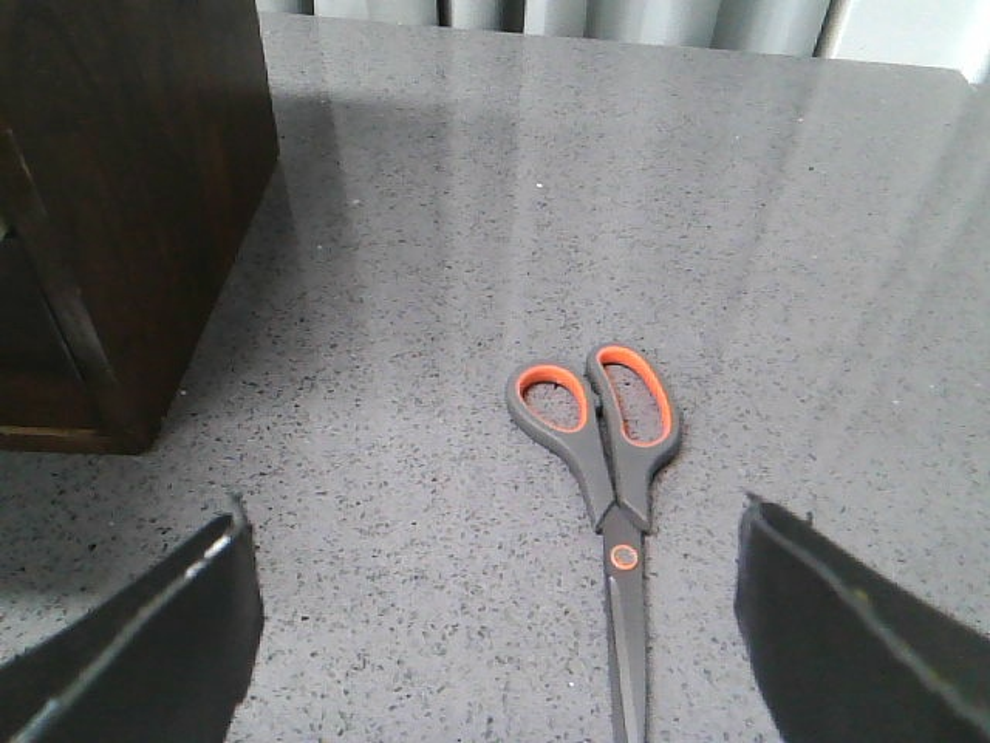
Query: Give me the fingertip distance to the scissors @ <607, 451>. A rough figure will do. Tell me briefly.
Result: The scissors @ <607, 451> lie roughly 9 in from the fingertips.
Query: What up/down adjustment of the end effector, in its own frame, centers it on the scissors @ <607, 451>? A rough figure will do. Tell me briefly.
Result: It's 3 in down in the gripper's frame.
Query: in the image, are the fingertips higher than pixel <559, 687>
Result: Yes.
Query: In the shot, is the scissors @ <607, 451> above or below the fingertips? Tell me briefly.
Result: In the shot, the scissors @ <607, 451> is above the fingertips.
